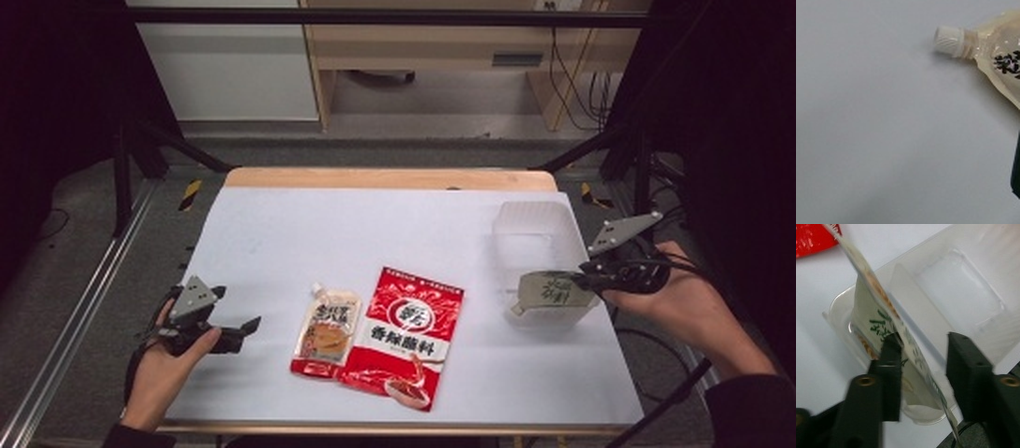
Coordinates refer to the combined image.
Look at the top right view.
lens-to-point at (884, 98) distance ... 194 mm
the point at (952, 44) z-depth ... 208 mm
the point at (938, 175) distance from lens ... 164 mm
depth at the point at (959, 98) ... 197 mm
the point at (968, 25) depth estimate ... 244 mm
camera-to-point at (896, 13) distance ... 251 mm
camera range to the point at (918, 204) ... 153 mm
